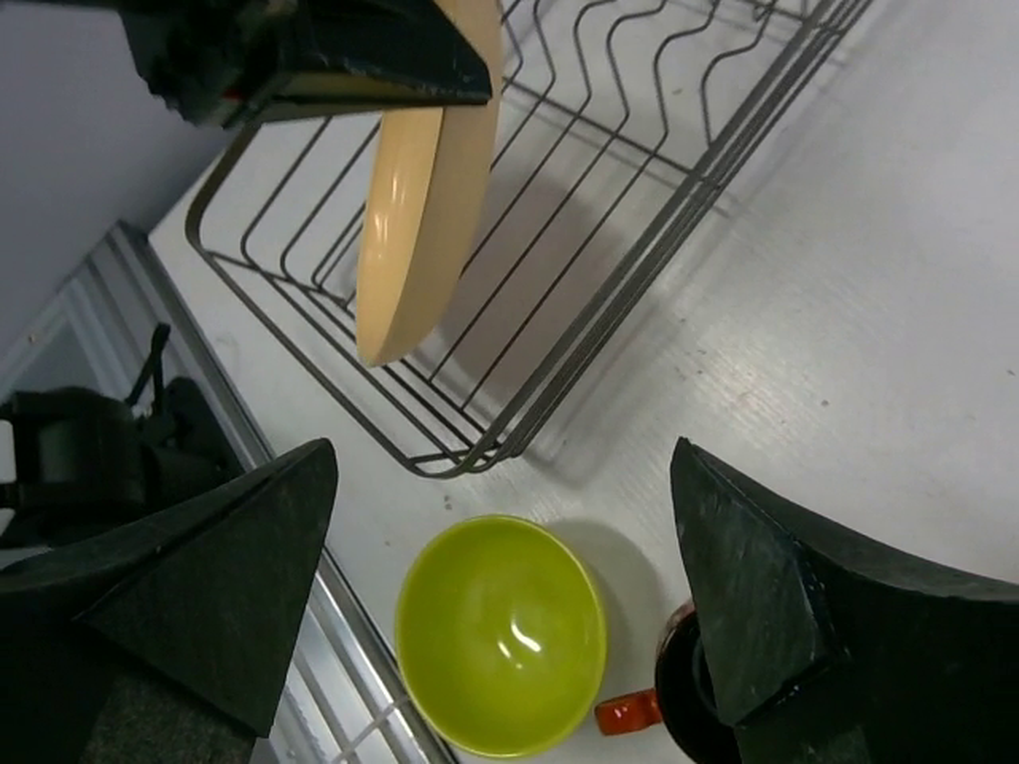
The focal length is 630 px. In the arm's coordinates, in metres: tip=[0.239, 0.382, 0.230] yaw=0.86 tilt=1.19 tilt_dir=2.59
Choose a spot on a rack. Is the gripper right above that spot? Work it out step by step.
Rack: at (639, 102)
Spot straight below the gripper: (666, 516)
Error right in the image ≈ 0.001 m
Error up in the image ≈ 0.262 m
Image right, in the arm's axes = (cos(yaw), sin(yaw)) = (cos(0.86), sin(0.86)) = (0.652, 0.758)
Image up, in the arm's axes = (-sin(yaw), cos(yaw)) = (-0.758, 0.652)
Move = error right * image right + error up * image up = 0.001 * (0.652, 0.758) + 0.262 * (-0.758, 0.652) = (-0.198, 0.172) m
New position = tip + move = (0.239, 0.382) + (-0.198, 0.172) = (0.041, 0.554) m
Length of the move = sqrt((-0.198)^2 + 0.172^2) = 0.262 m
Lined up (within 0.02 m)? 0.262 >= 0.02, so no
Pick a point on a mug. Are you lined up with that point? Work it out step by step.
Mug: at (680, 701)
Spot straight below the gripper: (666, 516)
Error right in the image ≈ 0.010 m
Error up in the image ≈ -0.082 m
Image right, in the arm's axes = (cos(yaw), sin(yaw)) = (cos(0.86), sin(0.86)) = (0.652, 0.758)
Image up, in the arm's axes = (-sin(yaw), cos(yaw)) = (-0.758, 0.652)
Move = error right * image right + error up * image up = 0.010 * (0.652, 0.758) + (-0.082) * (-0.758, 0.652) = (0.069, -0.046) m
New position = tip + move = (0.239, 0.382) + (0.069, -0.046) = (0.308, 0.336) m
Length of the move = sqrt(0.069^2 + (-0.046)^2) = 0.083 m
Lined up (within 0.02 m)? 0.083 >= 0.02, so no
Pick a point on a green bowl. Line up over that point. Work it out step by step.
Green bowl: at (500, 616)
Spot straight below the gripper: (666, 516)
Error right in the image ≈ -0.088 m
Error up in the image ≈ -0.052 m
Image right, in the arm's axes = (cos(yaw), sin(yaw)) = (cos(0.86), sin(0.86)) = (0.652, 0.758)
Image up, in the arm's axes = (-sin(yaw), cos(yaw)) = (-0.758, 0.652)
Move = error right * image right + error up * image up = -0.088 * (0.652, 0.758) + (-0.052) * (-0.758, 0.652) = (-0.018, -0.101) m
New position = tip + move = (0.239, 0.382) + (-0.018, -0.101) = (0.221, 0.281) m
Length of the move = sqrt((-0.018)^2 + (-0.101)^2) = 0.103 m
Already lined up (within 0.02 m)? 0.103 >= 0.02, so no
